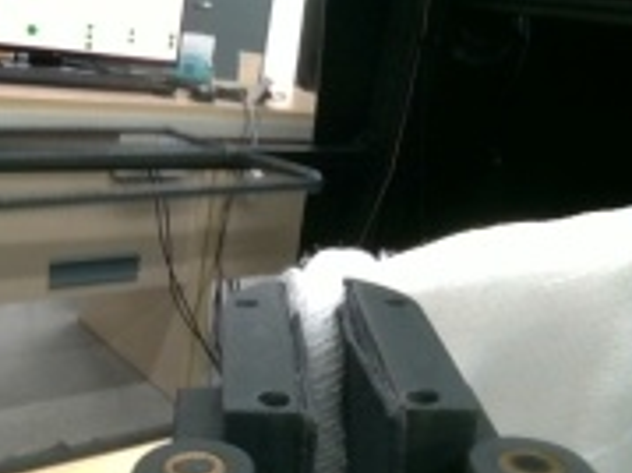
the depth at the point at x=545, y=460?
7.2 centimeters.
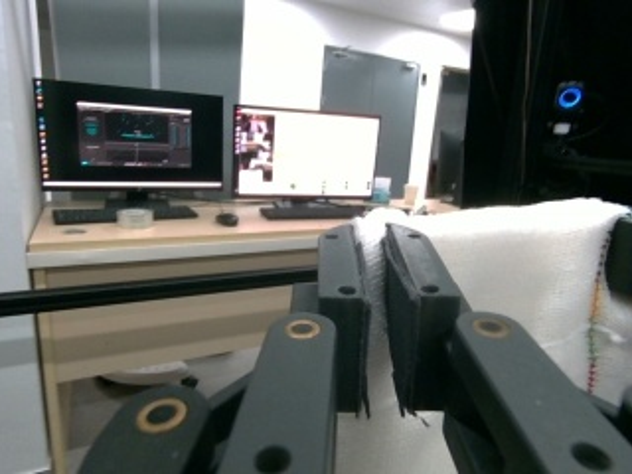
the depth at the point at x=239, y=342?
147.0 centimeters.
